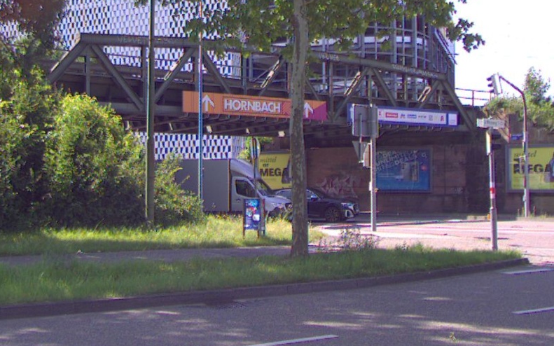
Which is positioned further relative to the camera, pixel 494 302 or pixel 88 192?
pixel 88 192

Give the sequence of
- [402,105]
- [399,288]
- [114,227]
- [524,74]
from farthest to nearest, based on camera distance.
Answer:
[524,74] → [402,105] → [114,227] → [399,288]

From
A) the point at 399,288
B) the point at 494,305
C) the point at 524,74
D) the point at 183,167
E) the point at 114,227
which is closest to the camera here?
the point at 494,305

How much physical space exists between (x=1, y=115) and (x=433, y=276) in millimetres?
16188

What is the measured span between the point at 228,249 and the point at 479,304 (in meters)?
6.43

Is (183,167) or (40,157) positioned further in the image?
(183,167)

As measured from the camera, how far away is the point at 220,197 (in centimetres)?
3085

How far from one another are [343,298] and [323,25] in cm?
913

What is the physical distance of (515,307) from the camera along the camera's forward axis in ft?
30.3

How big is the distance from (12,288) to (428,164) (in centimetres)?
3980

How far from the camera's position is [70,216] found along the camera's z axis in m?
21.0

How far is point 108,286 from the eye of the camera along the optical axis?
9.69 meters

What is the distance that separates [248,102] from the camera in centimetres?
3596

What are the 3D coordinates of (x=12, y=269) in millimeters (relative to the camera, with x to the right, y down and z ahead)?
(-4456, 1562, 11133)

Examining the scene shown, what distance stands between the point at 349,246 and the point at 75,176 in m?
10.7

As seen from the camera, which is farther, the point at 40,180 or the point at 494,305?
the point at 40,180

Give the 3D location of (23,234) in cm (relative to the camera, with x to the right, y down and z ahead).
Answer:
(-687, 161, 1796)

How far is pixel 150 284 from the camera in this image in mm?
9945

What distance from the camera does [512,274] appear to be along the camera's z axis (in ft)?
43.7

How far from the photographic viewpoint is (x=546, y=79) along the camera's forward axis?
157 feet

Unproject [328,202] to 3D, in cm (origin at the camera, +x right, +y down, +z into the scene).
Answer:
(234, 135, 3384)

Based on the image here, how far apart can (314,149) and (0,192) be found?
3136 cm

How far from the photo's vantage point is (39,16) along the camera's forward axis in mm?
16701
